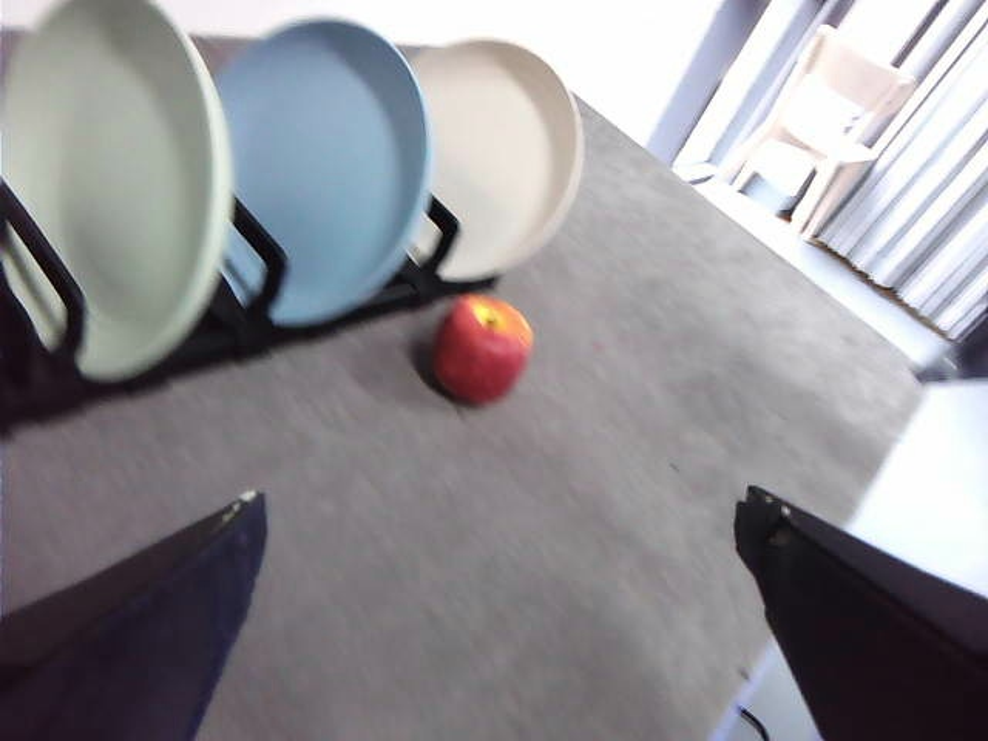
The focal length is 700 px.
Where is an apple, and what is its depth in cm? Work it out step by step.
Location: (482, 349)
Edges: (441, 318), (514, 385)
Apparent size = sqrt((514 - 441)^2 + (385 - 318)^2) = 99 px
Physical size: about 7.0 cm
Distance = focal length * physical size / apparent size = 700 * 7.0 / 99 = 49.5 cm
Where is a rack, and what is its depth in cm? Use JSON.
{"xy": [233, 331], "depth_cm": 45.1}
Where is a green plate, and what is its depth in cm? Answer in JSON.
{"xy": [108, 176], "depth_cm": 40.4}
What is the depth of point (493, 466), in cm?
48.4
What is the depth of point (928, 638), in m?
0.084
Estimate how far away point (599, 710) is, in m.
0.388
